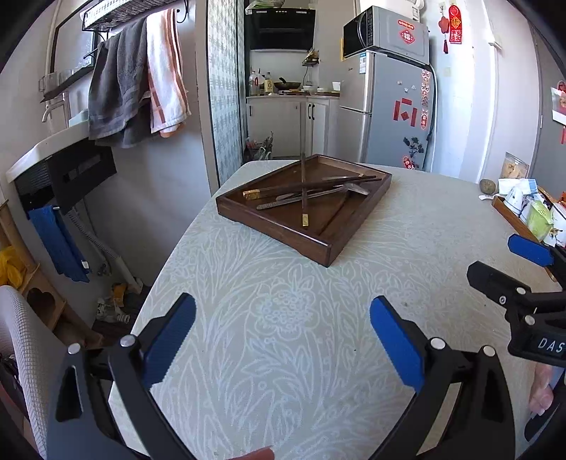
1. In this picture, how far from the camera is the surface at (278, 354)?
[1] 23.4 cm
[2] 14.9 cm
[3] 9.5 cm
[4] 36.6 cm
[2]
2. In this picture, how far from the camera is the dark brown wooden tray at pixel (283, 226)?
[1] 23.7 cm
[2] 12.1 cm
[1]
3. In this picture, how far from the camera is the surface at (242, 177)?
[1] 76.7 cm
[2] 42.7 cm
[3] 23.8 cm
[2]
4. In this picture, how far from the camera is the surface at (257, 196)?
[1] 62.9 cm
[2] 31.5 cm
[2]
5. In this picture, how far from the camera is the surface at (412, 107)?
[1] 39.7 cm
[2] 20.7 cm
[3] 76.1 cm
[3]
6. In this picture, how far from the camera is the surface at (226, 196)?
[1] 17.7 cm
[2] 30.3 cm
[2]
